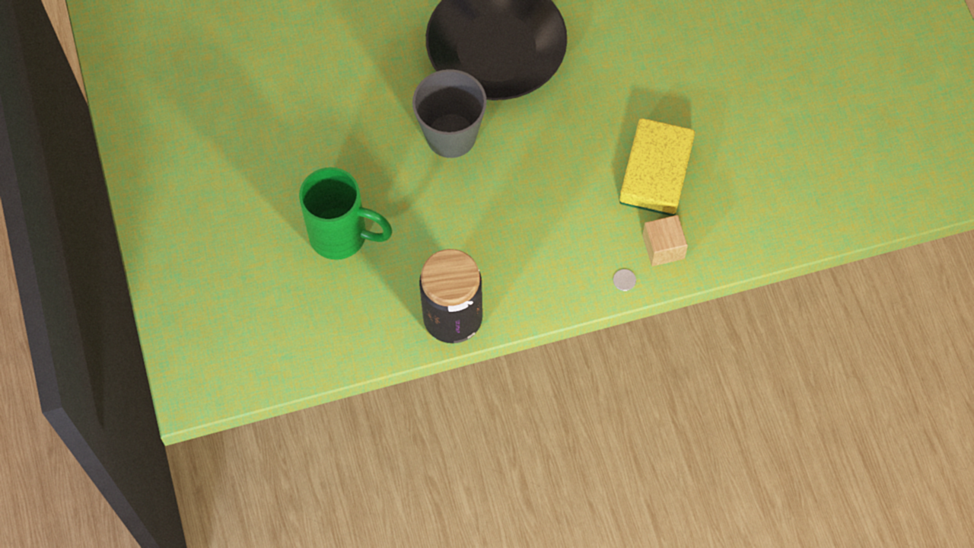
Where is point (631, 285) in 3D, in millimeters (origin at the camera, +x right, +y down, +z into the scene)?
(161, 13, 1959)

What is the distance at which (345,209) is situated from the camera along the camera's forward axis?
1.996 m

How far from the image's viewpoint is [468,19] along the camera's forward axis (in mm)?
2093

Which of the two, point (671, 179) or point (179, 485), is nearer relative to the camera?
point (671, 179)

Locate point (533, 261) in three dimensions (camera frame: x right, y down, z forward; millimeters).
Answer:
(52, -14, 1974)

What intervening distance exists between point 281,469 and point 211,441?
0.375 feet

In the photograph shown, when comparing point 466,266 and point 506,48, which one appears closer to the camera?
point 466,266

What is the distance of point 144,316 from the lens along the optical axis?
1951mm

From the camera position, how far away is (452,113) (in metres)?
2.042

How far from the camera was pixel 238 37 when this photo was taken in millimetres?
2091

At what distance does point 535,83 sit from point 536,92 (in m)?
0.020

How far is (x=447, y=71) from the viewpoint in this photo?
1979 millimetres

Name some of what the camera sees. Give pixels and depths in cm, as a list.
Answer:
- coin [624,280]: 196.2 cm
- sponge [657,167]: 198.7 cm

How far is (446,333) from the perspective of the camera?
1903 mm

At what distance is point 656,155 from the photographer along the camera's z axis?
6.539 ft

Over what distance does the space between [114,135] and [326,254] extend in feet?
0.975

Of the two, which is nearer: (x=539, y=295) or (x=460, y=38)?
(x=539, y=295)

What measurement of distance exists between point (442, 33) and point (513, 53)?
0.284 feet
